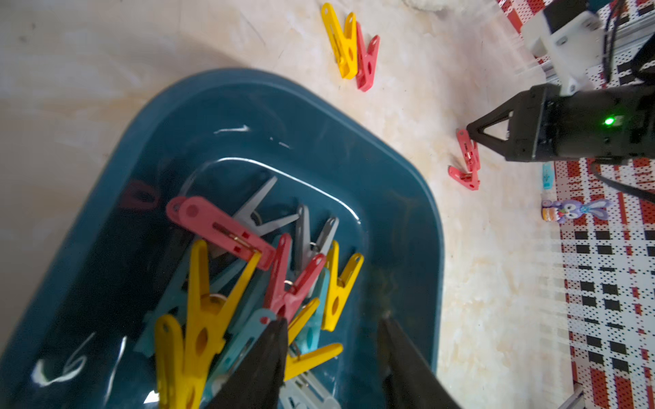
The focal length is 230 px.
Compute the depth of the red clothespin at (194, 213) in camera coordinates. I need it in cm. 9.6 cm.
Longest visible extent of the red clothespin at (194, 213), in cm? 5.6 cm.
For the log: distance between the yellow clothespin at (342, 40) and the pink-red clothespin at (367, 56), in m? 0.027 m.
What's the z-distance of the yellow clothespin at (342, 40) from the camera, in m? 0.189 m.
